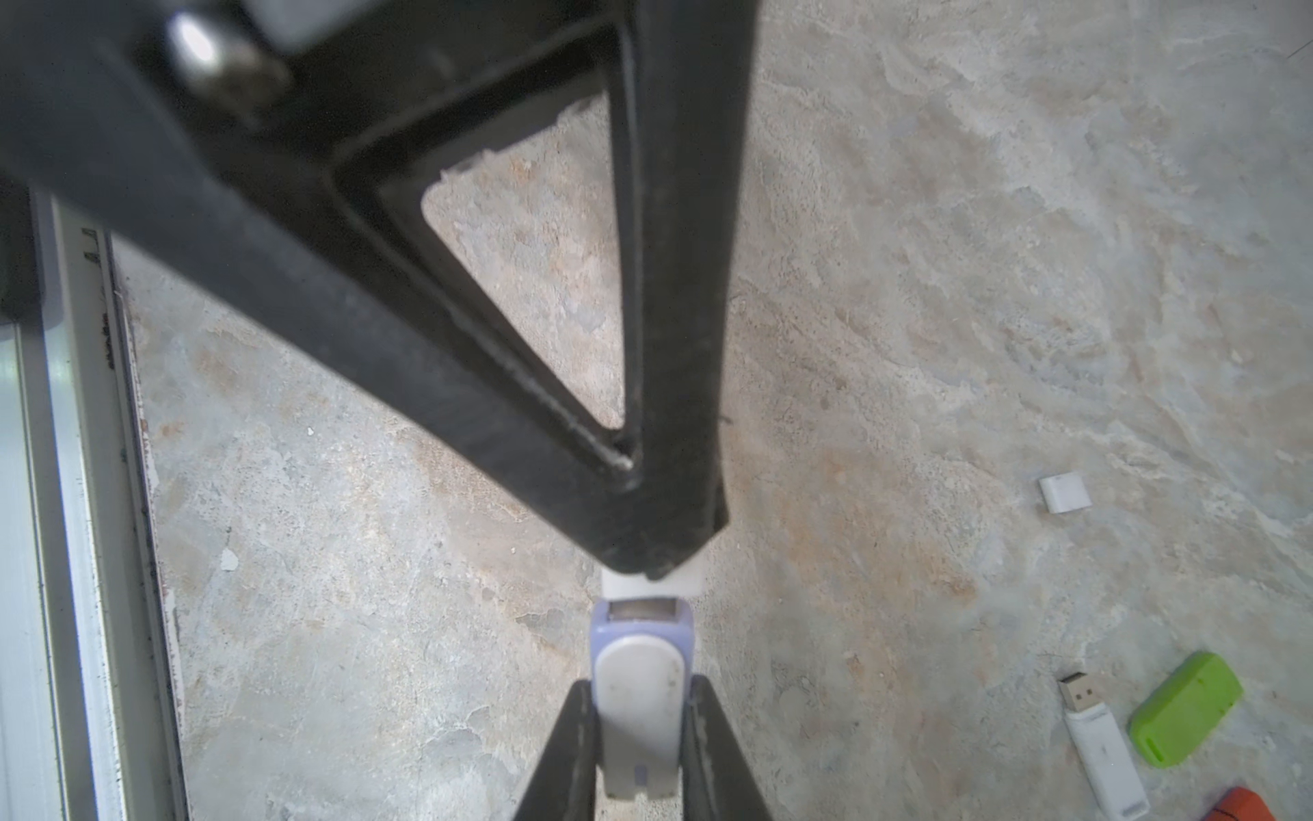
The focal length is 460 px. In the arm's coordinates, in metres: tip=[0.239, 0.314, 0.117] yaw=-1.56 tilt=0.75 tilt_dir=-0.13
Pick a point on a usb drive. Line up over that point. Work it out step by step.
Usb drive: at (641, 641)
Where the gripper would land: (640, 697)
Offset right in the image: about -0.003 m
Offset up in the image: about 0.012 m
Image right, in the arm's axes = (cos(yaw), sin(yaw)) = (cos(-1.56), sin(-1.56)) = (0.011, -1.000)
Image up, in the arm's axes = (-sin(yaw), cos(yaw)) = (1.000, 0.011)
Move = offset right * image right + offset up * image up = -0.003 * (0.011, -1.000) + 0.012 * (1.000, 0.011) = (0.012, 0.003) m
New position = tip + move = (0.239, 0.314) + (0.012, 0.003) = (0.251, 0.317) m
Distance to move = sqrt(0.012^2 + 0.003^2) = 0.012 m
Lined up before moving (within 0.02 m)? 0.012 < 0.02, so yes
